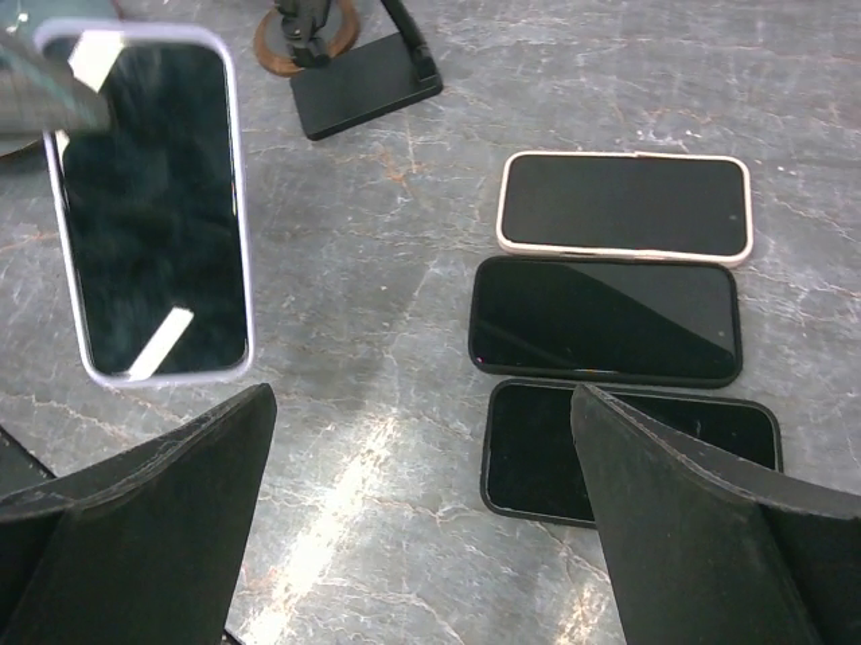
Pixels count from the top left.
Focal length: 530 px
Question: Tell me if the dark phone located at (611, 321) is wider than 100 mm.
Answer: No.

Question: I'm curious how long the dark phone located at (611, 321) is. A rough figure will do.
Answer: 150 mm.

Question: Which one is deeper in the image, the dark phone located at (611, 321) or the phone stand located at (386, 74)?
Answer: The phone stand.

